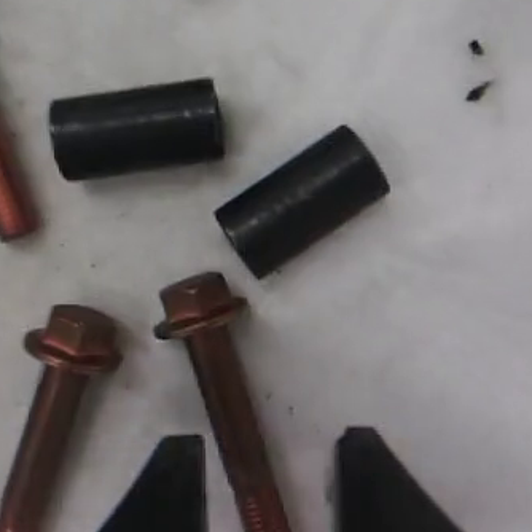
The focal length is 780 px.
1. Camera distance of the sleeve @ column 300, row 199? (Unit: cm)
14.9 cm
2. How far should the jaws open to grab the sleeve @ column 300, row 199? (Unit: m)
0.016 m
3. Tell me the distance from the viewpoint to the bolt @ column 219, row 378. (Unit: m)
0.156 m
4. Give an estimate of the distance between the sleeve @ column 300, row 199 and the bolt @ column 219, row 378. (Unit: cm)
3.9 cm
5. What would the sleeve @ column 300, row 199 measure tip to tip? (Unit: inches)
1.2 in
